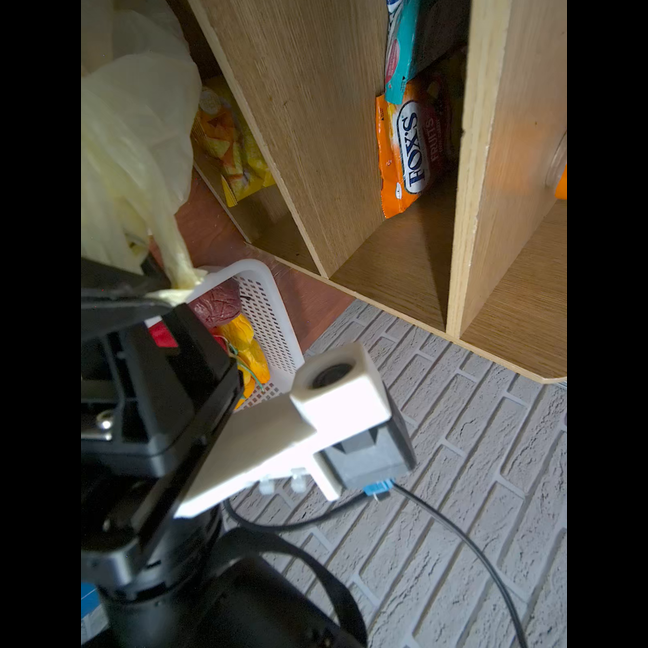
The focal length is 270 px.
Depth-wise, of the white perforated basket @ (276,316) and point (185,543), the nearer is point (185,543).
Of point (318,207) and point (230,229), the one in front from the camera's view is point (318,207).
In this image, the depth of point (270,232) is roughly 16.3 inches.
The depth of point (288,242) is 15.4 inches.
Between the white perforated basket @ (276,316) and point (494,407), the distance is 18.4 inches.
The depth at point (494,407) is 23.3 inches.
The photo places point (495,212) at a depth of 6.3 inches.
